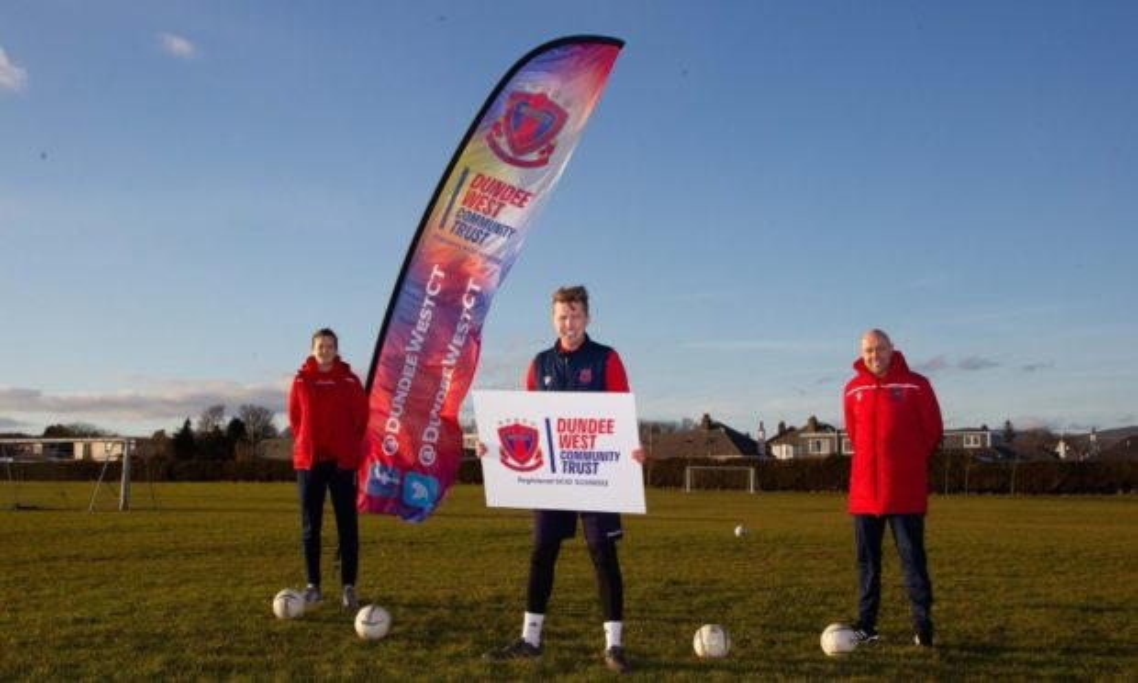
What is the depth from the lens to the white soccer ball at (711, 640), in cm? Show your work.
Edge pixels: (692, 640), (731, 641)
True size across the view ≈ 26.4 cm
Size in the image = √((731 - 692)² + (641 - 640)²) = 39 px
Focal length ≈ 1060 px
Distance from the camera = focal length · true size / size in the image = 1060 · 26.4 / 39 = 717.5 cm
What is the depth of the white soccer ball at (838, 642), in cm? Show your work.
Edge pixels: (819, 640), (861, 640)
True size across the view ≈ 29.1 cm
Size in the image = 861 - 819 = 42 px
Distance from the camera = focal length · true size / size in the image = 1060 · 29.1 / 42 = 734.4 cm
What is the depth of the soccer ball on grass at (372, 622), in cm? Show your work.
Edge pixels: (353, 622), (391, 622)
True size across the view ≈ 27.8 cm
Size in the image = 391 - 353 = 38 px
Distance from the camera = focal length · true size / size in the image = 1060 · 27.8 / 38 = 775.5 cm
